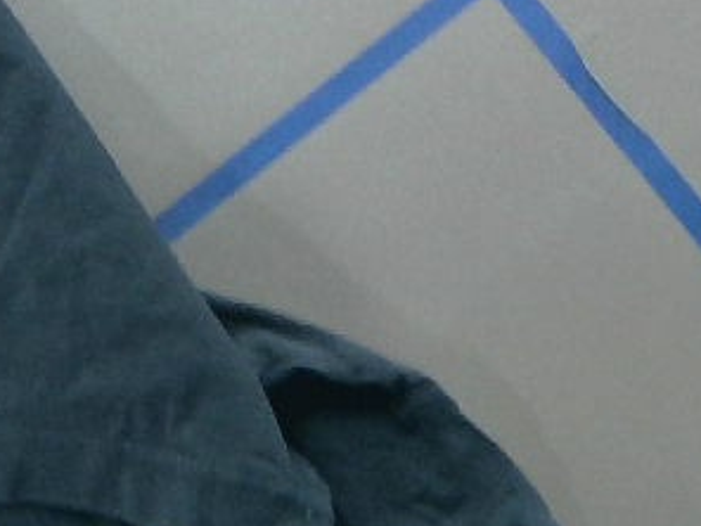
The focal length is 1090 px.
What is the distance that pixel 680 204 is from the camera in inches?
13.47

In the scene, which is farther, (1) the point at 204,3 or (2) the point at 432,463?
(1) the point at 204,3

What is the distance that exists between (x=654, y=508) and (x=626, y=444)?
0.021m

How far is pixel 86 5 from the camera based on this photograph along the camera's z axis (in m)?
0.364

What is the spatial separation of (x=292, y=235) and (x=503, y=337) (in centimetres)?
7.5

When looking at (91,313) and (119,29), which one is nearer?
(91,313)

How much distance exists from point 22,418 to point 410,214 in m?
0.135

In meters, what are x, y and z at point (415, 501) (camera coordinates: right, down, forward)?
(0.020, 0.071, 0.331)

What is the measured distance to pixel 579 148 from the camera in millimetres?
346

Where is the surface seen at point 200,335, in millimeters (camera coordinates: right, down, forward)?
(-45, 21, 328)

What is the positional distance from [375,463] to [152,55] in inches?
5.91

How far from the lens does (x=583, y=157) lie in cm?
34.6

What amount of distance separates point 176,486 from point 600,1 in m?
0.202

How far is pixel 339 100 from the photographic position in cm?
35.4

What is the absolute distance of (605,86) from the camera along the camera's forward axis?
1.134ft

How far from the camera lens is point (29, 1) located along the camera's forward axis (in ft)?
1.199

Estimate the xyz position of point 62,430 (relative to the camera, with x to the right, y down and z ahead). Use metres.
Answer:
(-0.087, 0.050, 0.339)

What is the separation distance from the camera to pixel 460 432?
327mm

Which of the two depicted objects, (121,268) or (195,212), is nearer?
(121,268)

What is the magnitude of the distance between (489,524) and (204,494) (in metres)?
0.085

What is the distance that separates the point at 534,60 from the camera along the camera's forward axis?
34.8 centimetres
